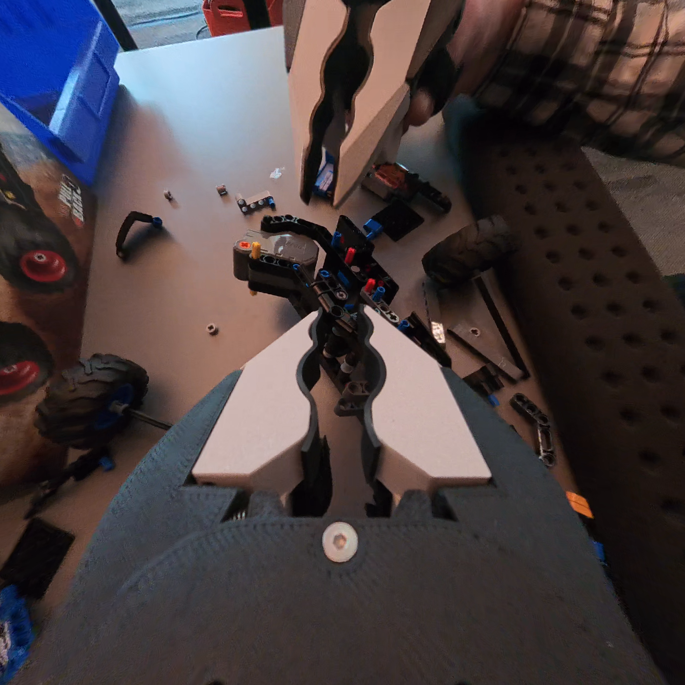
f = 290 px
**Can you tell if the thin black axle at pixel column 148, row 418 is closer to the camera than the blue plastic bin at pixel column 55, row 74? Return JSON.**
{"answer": true}

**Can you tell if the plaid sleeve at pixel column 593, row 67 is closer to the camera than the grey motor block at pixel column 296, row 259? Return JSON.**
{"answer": false}

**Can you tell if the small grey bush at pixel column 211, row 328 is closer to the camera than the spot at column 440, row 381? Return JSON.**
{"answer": false}

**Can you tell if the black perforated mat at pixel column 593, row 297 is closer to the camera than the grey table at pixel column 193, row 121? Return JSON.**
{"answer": true}

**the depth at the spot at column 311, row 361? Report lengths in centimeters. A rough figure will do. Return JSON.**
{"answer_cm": 10}

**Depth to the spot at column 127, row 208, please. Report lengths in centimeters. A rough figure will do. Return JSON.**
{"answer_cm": 28}

